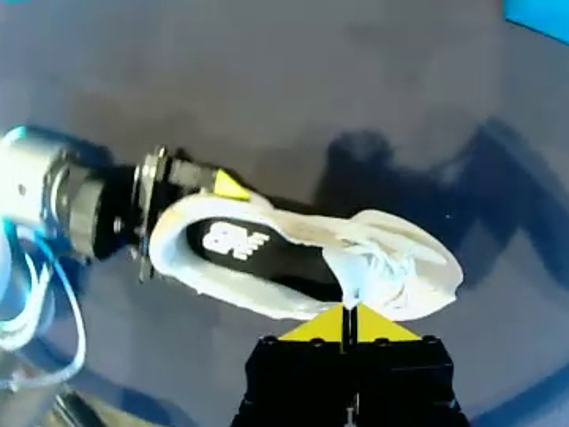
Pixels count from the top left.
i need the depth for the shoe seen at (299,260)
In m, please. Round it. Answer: 0.32
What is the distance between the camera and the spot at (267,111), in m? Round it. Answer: 0.33
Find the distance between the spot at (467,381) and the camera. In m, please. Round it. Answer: 0.36
